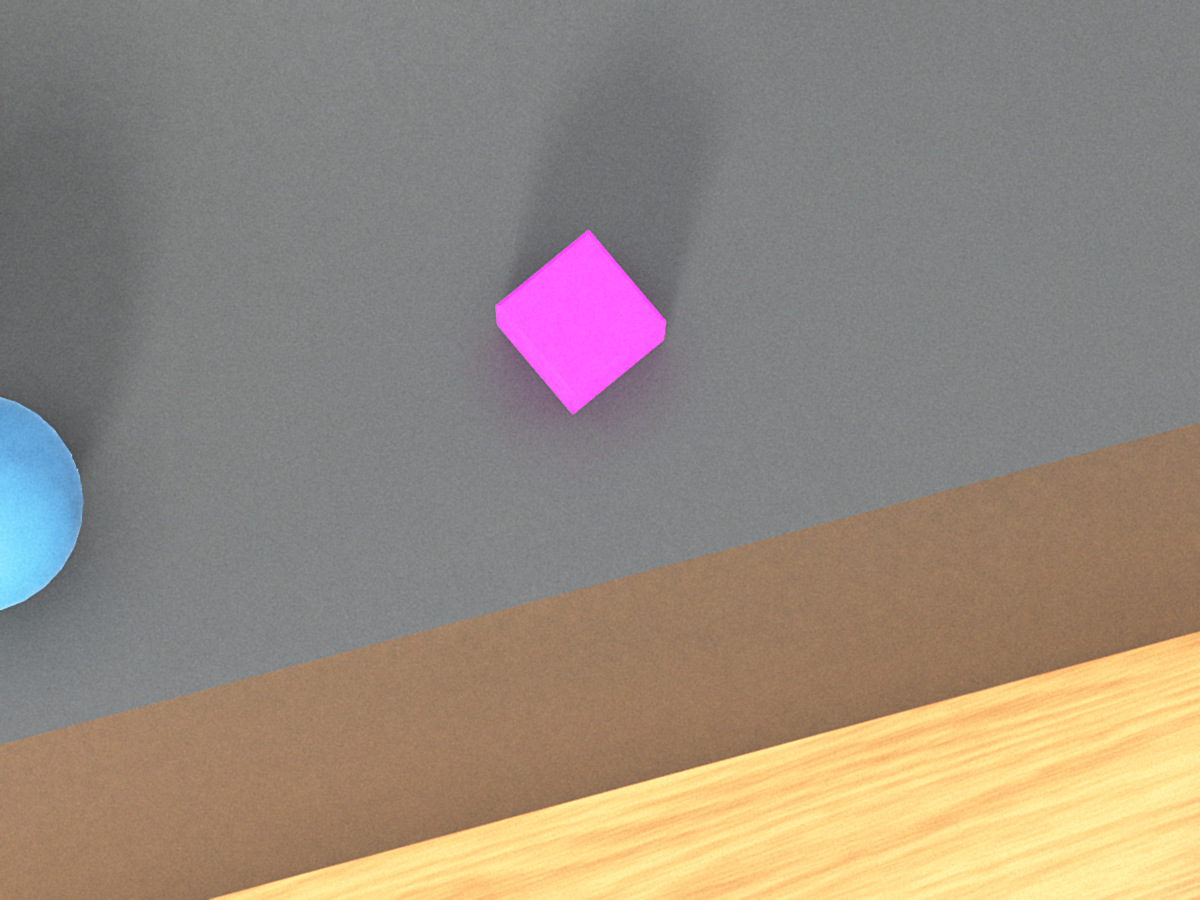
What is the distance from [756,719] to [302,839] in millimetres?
123

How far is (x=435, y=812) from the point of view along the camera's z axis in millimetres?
1358

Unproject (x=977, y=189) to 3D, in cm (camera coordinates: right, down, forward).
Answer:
(7.1, -4.9, 95.6)

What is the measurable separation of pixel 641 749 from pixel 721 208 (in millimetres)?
402

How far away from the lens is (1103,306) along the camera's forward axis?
95.3 cm

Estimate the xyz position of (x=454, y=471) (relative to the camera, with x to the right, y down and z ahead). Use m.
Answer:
(-0.027, 0.004, 0.947)

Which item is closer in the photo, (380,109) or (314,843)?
(380,109)

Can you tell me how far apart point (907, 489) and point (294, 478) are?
0.114 meters

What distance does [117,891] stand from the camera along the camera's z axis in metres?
1.332

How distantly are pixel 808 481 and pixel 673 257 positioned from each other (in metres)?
0.049

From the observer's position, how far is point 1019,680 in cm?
145.5

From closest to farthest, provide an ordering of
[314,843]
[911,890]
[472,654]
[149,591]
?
[149,591], [472,654], [314,843], [911,890]

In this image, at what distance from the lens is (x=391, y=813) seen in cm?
132.3

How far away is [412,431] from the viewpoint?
3.111 feet

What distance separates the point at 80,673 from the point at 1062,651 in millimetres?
504

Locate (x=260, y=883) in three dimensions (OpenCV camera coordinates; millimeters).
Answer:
(-96, 122, 1437)

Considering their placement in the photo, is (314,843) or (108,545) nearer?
(108,545)

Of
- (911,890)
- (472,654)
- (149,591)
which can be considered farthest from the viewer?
(911,890)

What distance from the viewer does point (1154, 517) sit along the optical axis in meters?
1.101

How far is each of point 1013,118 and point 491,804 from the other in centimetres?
46.5

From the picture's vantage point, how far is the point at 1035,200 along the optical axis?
0.955m

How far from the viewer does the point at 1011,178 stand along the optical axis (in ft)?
3.137

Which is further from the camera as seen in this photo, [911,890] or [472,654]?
[911,890]
